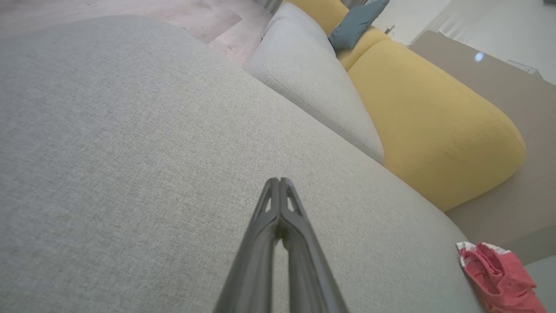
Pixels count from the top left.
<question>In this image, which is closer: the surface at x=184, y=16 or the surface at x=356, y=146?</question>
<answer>surface at x=356, y=146</answer>
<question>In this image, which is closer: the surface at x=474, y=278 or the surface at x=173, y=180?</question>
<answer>surface at x=173, y=180</answer>
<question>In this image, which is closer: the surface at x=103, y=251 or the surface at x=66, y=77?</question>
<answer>surface at x=103, y=251</answer>
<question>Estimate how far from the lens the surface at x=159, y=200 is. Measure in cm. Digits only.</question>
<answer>16.5</answer>
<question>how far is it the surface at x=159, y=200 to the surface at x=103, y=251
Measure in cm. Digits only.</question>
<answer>4.7</answer>
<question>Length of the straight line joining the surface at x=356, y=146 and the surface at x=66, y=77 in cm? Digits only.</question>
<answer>70.3</answer>
